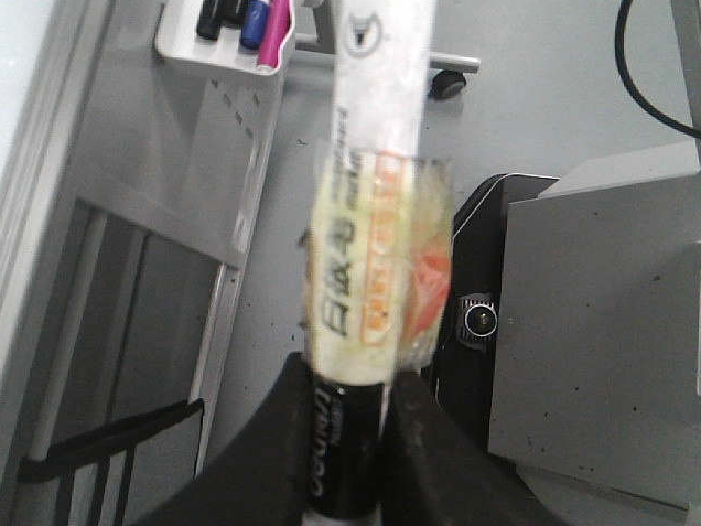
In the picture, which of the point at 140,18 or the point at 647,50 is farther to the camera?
the point at 647,50

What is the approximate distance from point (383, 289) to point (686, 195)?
503mm

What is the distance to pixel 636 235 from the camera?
0.546m

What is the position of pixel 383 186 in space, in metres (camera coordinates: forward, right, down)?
(0.087, 0.005, -0.012)

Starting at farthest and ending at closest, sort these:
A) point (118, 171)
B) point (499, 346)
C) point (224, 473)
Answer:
point (499, 346)
point (118, 171)
point (224, 473)

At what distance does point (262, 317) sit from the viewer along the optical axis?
3.345 feet

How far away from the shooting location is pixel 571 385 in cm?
61.1

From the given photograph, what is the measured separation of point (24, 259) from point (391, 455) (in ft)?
0.551

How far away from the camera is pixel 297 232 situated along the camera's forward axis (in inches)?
40.82

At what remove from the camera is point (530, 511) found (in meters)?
0.066

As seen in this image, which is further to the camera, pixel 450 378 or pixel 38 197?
pixel 450 378

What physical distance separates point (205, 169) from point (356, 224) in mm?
418

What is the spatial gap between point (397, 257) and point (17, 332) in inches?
6.70

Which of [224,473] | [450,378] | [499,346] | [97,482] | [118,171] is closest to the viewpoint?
[224,473]

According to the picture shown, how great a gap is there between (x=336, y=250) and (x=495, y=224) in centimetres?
83.3

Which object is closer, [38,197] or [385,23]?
[385,23]

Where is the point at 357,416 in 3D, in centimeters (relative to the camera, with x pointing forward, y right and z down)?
(9.7, 0.1, 2.7)

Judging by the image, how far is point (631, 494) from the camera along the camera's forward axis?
0.522 meters

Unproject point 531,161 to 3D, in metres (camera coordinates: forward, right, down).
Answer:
(1.036, 0.346, -0.194)

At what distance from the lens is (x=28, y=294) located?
20.2cm

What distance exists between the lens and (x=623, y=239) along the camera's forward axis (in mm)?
563

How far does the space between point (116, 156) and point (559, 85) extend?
95.5 cm

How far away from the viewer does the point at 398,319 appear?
0.097 m
